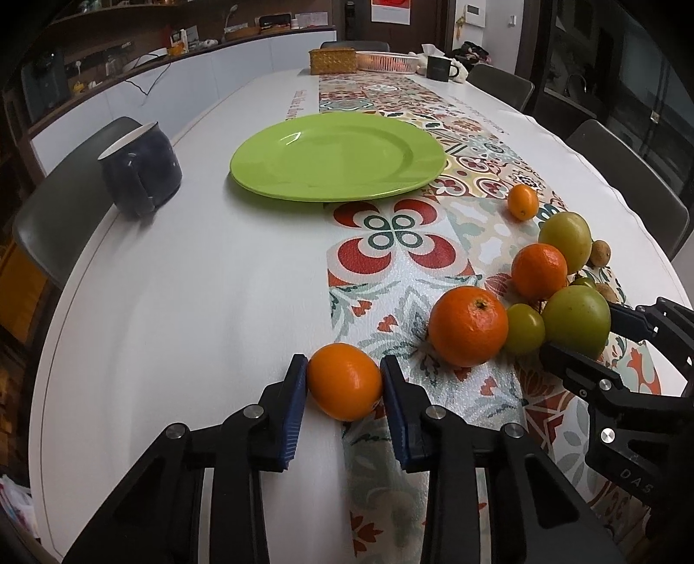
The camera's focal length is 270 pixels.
Input: Camera distance of the green plate @ 338,160?
A. 24.5 centimetres
B. 51.6 centimetres
C. 11.6 centimetres
Output: A.
Input: Give me the depth of the spot at pixel 330,309.
A. 6.4 centimetres
B. 9.9 centimetres
C. 15.2 centimetres
D. 23.4 centimetres
Output: C.
Input: From the camera's viewpoint, is the spot at pixel 424,463 closer in than the spot at pixel 335,488?
A. Yes
B. No
Output: A.
Input: Estimate the depth separation of the spot at pixel 446,148 relative to the spot at pixel 441,339.
A. 24.2 centimetres
B. 16.5 centimetres
C. 11.2 centimetres
D. 35.5 centimetres
Output: B.
Input: Estimate depth: the spot at pixel 486,302.
A. 6.7 centimetres
B. 19.3 centimetres
C. 11.4 centimetres
D. 4.0 centimetres
Output: C.
Input: Say the depth of the spot at pixel 211,251.
A. 38.2 centimetres
B. 79.9 centimetres
C. 8.7 centimetres
D. 18.3 centimetres
Output: D.
